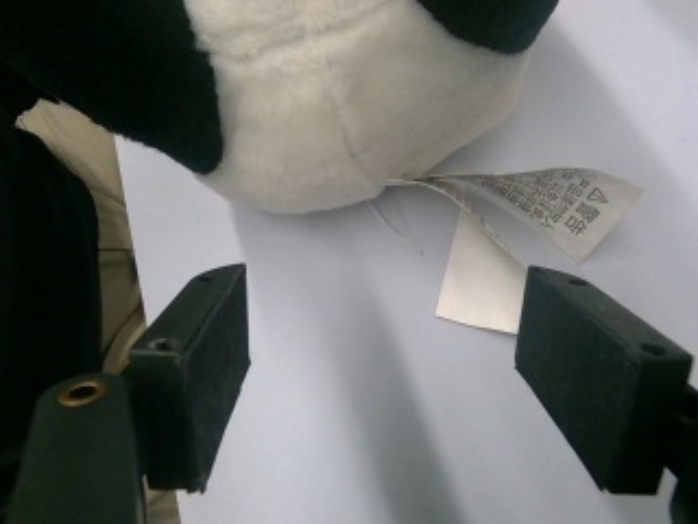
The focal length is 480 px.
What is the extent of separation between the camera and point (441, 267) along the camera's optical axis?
0.562 feet

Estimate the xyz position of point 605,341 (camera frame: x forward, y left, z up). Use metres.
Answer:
(0.075, -0.040, -0.012)

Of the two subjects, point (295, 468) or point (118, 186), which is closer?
point (295, 468)

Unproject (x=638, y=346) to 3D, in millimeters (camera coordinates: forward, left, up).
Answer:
(70, -42, -12)

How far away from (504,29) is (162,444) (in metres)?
0.12

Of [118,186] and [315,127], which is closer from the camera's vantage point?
[315,127]

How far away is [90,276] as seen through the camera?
319 millimetres

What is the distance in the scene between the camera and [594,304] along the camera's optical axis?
0.272 ft

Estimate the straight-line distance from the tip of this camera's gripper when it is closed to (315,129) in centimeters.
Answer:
4.8

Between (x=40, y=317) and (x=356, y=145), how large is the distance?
251mm

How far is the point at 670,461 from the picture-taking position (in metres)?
0.07

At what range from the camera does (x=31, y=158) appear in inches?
13.30

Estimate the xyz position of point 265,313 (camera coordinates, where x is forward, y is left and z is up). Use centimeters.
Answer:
(17.8, 3.2, -1.9)

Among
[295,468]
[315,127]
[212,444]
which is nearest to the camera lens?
[212,444]

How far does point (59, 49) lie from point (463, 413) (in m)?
0.15

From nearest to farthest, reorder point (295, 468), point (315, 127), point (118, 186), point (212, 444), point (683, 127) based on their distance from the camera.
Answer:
1. point (212, 444)
2. point (315, 127)
3. point (295, 468)
4. point (683, 127)
5. point (118, 186)

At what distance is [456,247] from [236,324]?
0.10 metres

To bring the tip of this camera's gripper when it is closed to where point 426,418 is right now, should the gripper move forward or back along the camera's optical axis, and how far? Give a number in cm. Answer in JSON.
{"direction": "forward", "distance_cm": 4.0}

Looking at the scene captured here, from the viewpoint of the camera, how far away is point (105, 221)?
1.166 feet

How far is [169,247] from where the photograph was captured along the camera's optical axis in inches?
7.79

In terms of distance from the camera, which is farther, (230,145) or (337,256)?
(337,256)

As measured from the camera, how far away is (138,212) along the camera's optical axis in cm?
20.9

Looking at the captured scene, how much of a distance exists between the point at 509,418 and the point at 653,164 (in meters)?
0.10

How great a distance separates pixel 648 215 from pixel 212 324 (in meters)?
0.16

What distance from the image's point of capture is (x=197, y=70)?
4.71 inches

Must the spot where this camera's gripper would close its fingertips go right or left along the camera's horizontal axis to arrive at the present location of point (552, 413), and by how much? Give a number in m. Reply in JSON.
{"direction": "right", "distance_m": 0.032}

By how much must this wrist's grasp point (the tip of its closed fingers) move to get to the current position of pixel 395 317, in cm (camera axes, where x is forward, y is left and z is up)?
(5.5, -1.0, -1.3)
